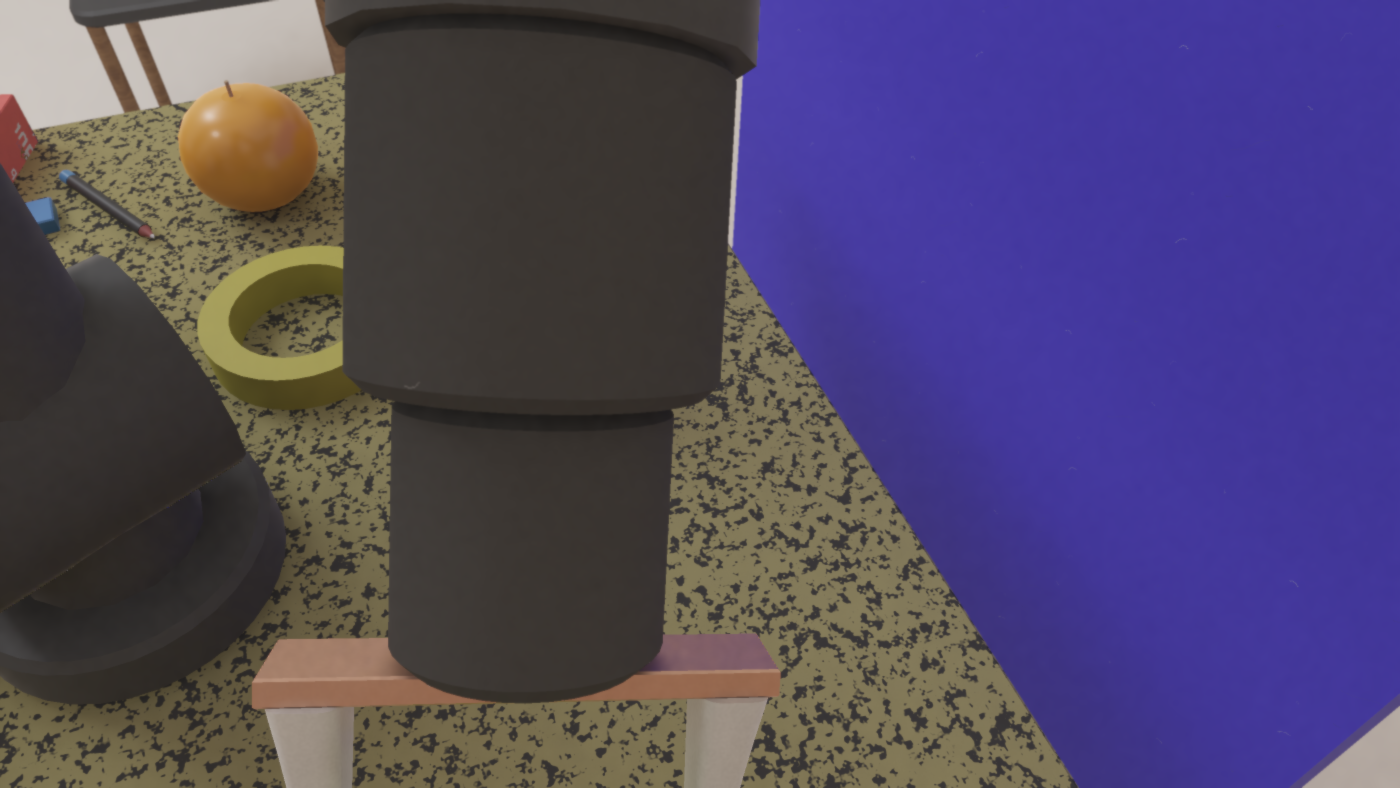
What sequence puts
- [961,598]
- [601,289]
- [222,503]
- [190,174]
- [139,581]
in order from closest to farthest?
[601,289] < [139,581] < [222,503] < [190,174] < [961,598]

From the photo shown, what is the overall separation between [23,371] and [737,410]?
1.086ft

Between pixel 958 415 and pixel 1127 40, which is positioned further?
pixel 958 415

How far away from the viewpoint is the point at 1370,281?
40.6cm

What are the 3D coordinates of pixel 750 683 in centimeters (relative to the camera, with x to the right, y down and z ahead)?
(1.0, 5.9, 21.0)

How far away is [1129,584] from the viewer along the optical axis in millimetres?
605

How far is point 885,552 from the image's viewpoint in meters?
0.511

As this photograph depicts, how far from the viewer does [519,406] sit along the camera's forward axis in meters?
0.171

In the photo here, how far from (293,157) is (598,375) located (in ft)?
1.779

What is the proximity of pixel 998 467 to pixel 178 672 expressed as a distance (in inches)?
19.93

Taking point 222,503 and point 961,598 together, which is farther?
point 961,598

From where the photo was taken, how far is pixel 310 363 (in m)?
0.554

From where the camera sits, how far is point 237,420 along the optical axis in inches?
21.95

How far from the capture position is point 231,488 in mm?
485

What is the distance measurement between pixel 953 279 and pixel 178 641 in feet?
1.648

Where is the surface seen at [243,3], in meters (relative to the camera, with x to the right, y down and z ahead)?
(-0.799, -0.684, 1.814)

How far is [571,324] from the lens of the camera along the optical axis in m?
0.169

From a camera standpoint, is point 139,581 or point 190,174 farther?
point 190,174

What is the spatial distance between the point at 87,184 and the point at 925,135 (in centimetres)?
54.8

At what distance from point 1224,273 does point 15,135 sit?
740 millimetres

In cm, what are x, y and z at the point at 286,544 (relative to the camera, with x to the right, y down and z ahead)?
(-20.2, 7.3, 50.6)

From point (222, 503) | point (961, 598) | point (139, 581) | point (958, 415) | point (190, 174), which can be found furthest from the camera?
point (961, 598)

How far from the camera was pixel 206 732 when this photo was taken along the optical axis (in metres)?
0.443
